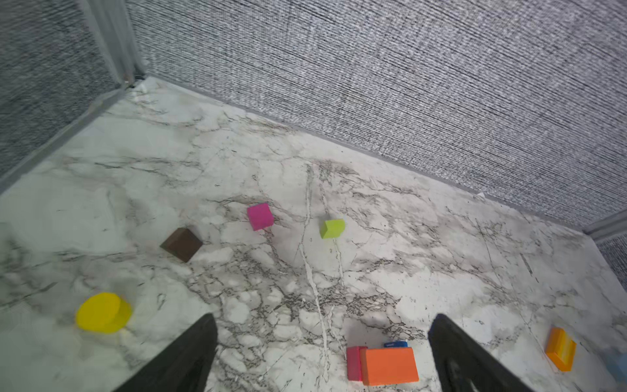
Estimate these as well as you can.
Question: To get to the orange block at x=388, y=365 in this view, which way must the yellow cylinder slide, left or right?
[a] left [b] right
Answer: b

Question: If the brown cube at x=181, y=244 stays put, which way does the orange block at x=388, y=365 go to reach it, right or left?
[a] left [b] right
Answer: a

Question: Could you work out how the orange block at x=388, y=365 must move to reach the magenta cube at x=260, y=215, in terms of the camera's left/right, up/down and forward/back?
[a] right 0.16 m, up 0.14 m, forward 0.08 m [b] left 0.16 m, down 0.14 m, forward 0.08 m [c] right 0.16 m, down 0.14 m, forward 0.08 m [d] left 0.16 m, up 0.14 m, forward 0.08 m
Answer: d

